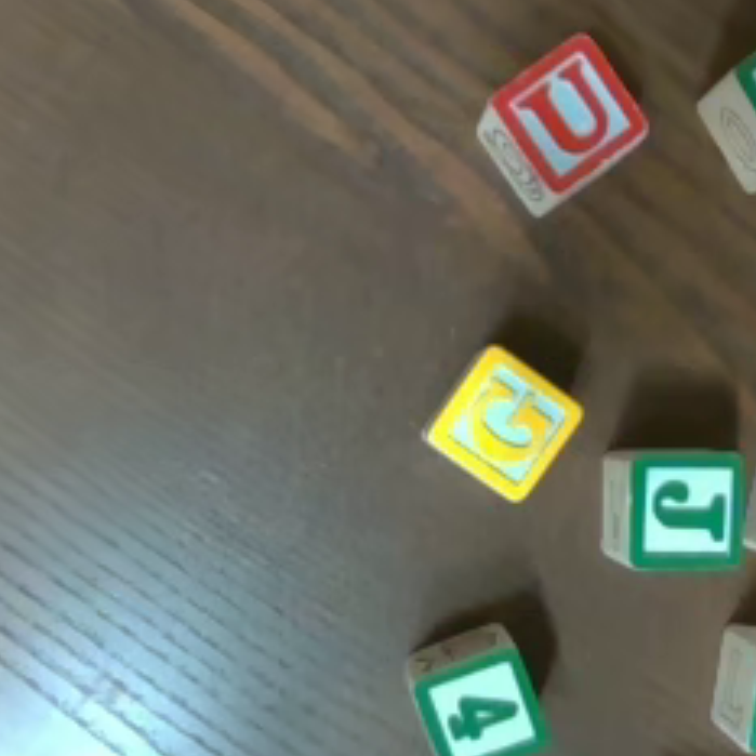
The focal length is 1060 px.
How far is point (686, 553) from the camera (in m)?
0.272
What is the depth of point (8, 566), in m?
0.297
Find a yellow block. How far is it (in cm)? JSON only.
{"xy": [507, 416], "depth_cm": 26.7}
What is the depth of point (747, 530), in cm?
29.5
